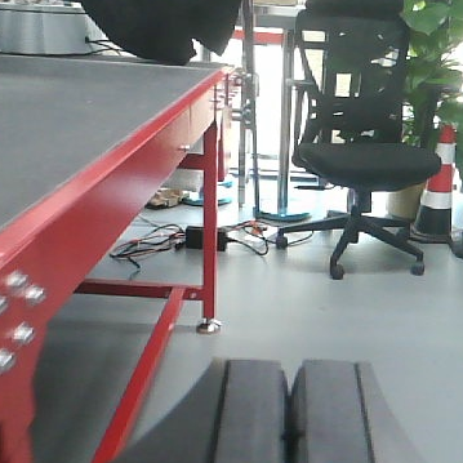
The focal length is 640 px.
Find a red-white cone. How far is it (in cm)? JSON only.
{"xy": [433, 223], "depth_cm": 294.9}
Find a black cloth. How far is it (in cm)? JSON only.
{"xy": [152, 21], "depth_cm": 201.6}
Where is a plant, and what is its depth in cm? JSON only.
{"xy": [433, 21], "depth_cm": 261.9}
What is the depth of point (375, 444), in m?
0.10
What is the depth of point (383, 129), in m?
2.77
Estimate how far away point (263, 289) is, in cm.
236.3
